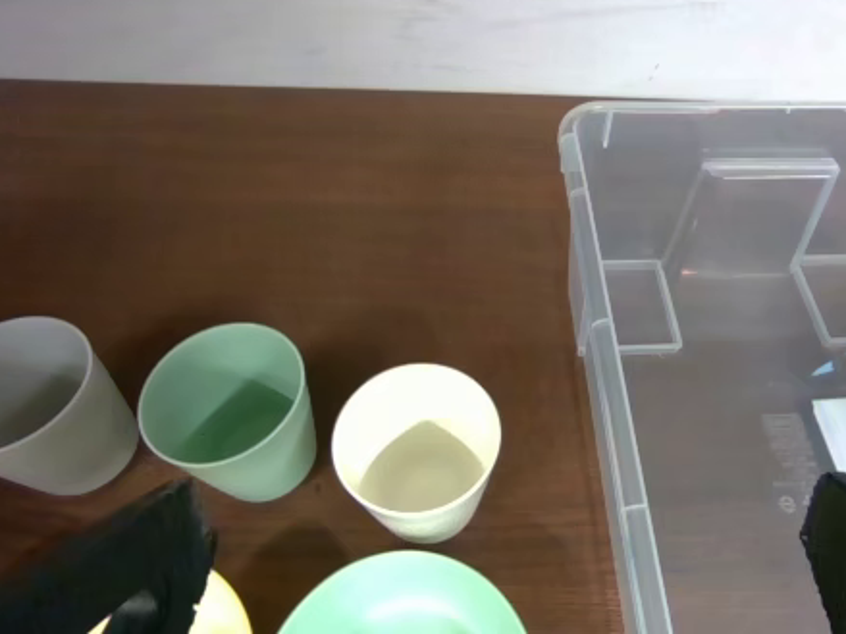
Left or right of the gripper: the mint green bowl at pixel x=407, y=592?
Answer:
Left
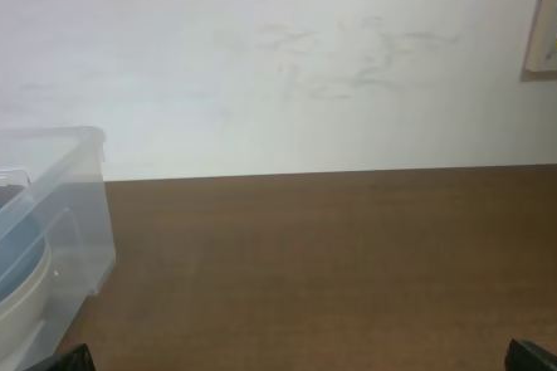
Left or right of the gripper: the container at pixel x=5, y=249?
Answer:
Left
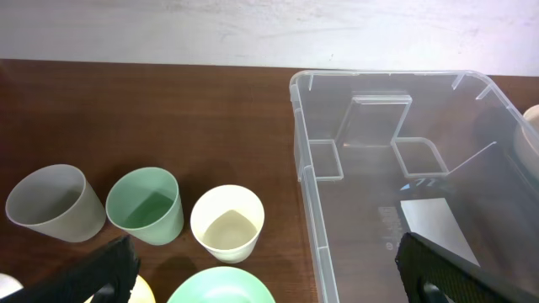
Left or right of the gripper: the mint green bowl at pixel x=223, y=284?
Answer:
Left
